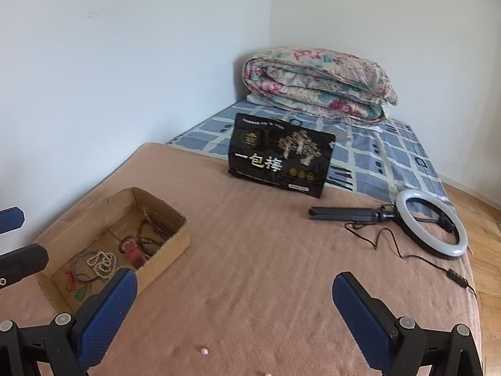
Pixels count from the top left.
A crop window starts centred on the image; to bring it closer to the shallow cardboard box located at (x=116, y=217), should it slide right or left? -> left
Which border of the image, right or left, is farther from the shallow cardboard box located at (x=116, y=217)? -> right
